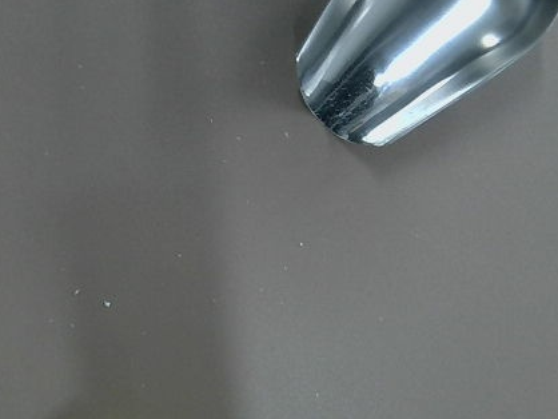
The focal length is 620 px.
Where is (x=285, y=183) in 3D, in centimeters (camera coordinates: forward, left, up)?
(35.3, -0.3, 1.5)

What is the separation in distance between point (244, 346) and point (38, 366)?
125mm

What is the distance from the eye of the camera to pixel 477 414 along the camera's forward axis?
357 millimetres

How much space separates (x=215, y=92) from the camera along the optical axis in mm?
352

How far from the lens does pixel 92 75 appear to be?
1.160ft

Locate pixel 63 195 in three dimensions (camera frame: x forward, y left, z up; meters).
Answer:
(0.358, 0.127, 0.008)

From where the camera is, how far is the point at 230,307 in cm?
35.8

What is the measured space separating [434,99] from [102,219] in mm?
197

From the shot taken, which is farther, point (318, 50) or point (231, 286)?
point (231, 286)

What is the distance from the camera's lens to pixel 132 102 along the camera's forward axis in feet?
1.16

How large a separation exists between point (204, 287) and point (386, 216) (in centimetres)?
11.2

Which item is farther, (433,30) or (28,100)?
(28,100)

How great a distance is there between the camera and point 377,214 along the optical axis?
353 mm

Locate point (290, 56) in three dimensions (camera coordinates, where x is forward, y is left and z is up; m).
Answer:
(0.350, -0.006, 0.087)

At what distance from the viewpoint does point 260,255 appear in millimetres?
356

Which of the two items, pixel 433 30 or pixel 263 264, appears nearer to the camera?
pixel 433 30

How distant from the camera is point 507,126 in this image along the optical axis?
348mm

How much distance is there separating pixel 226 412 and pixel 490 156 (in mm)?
210

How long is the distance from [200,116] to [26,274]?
0.14 m

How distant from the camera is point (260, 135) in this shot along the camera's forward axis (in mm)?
352

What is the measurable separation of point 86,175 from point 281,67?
5.09 inches
